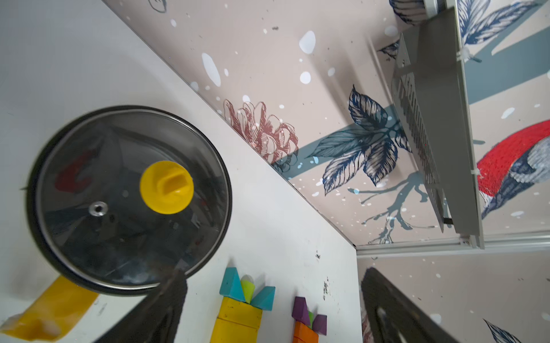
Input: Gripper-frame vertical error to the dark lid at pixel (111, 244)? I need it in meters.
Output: Down 0.031 m
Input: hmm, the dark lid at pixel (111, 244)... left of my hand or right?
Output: Left
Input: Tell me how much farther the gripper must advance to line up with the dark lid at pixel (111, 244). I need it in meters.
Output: 0.047 m
